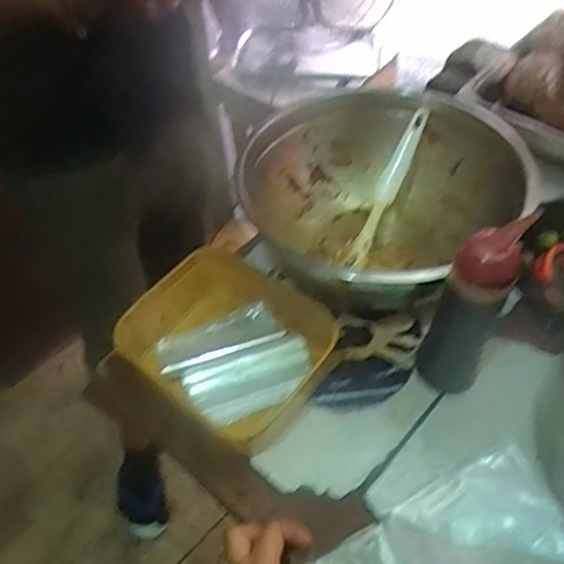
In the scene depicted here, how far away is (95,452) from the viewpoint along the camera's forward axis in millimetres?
1466

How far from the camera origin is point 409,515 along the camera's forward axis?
0.551 metres

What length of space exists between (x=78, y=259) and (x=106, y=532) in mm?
698

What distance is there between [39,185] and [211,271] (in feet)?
3.057

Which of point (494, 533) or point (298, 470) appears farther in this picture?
point (298, 470)

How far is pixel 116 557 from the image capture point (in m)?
1.377

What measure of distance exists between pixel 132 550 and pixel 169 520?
10.2 cm

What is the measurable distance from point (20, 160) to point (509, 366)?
112.9 cm

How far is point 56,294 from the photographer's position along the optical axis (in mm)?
1660

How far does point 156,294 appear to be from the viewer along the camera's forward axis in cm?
65.4

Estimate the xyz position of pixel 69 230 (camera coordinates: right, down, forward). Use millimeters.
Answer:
(-551, -135, 1561)

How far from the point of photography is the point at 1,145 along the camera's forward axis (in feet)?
4.146

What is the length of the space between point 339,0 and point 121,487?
1.550 metres

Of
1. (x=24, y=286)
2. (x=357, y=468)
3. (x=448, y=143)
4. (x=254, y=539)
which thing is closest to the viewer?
(x=254, y=539)

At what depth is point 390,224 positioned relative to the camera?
0.799 metres

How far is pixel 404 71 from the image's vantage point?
6.576 ft

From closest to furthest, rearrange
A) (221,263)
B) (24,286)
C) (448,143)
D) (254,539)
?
(254,539) < (221,263) < (448,143) < (24,286)

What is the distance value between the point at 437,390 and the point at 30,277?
4.232ft

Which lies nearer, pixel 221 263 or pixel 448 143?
pixel 221 263

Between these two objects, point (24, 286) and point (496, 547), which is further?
point (24, 286)

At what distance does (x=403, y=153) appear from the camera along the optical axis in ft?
2.437

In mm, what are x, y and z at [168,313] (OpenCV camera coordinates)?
(-127, 35, 674)

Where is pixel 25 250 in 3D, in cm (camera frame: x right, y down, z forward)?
(-66.1, -8.1, 155.2)
